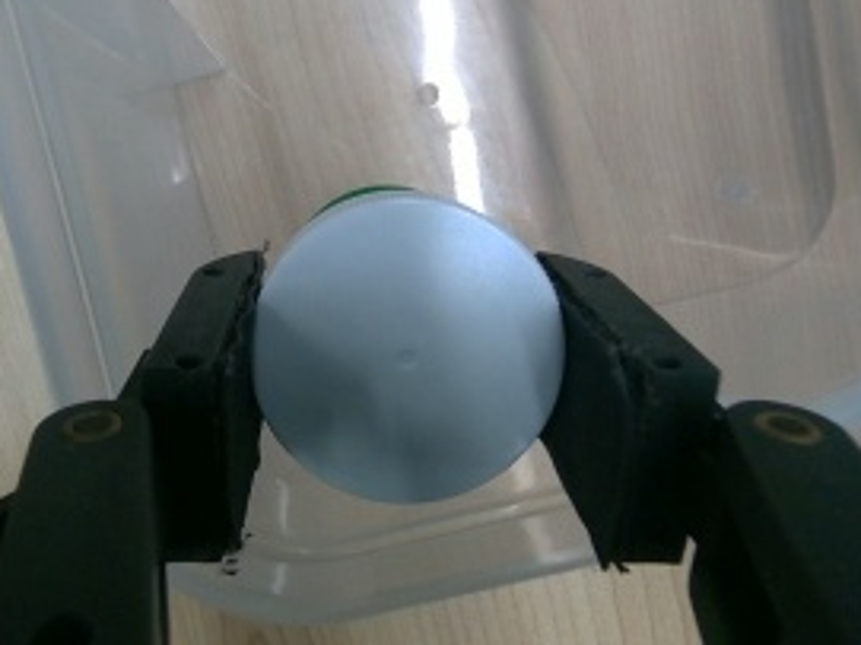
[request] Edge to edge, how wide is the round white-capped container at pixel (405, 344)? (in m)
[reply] 0.04 m
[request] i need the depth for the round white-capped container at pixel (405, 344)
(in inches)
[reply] 3 in
